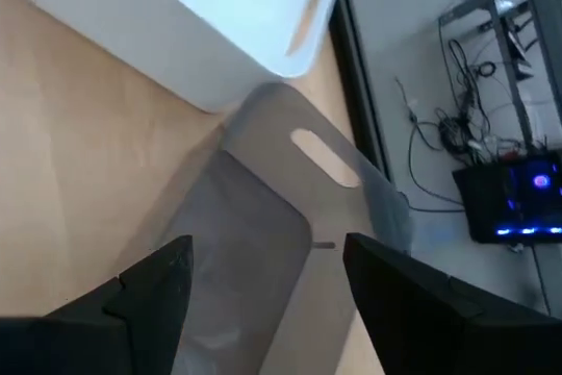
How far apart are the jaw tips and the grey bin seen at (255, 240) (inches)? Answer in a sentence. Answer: I'd put it at 5.4 in.
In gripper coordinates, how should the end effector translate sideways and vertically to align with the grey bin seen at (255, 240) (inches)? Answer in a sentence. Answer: You'd move 0.1 in to the right and 2.6 in down.
